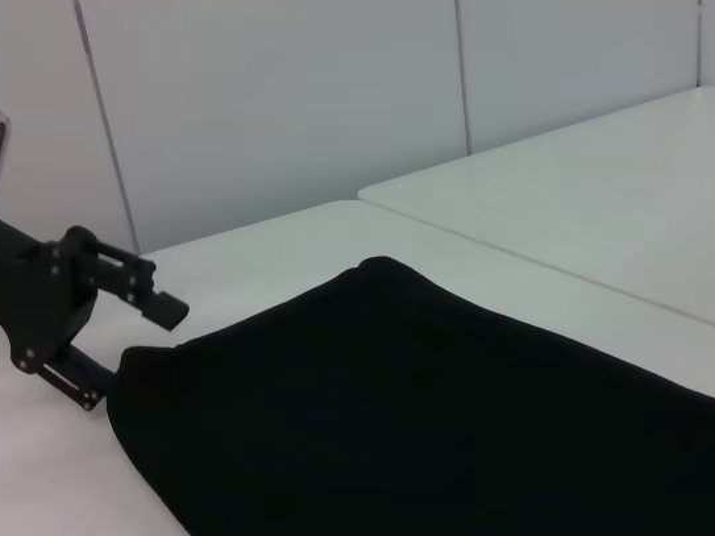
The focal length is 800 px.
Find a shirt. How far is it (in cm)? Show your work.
Pixel: (469, 418)
Edges: (108, 396), (710, 396)
Size in the image = 710 − 108 = 602 px
Physical size ≈ 33.7 cm
Depth = focal length × physical size / size in the image = 800 × 33.7 / 602 = 44.8 cm
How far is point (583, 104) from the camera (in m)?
1.037
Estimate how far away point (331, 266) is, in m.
0.654
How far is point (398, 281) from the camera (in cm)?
59.7
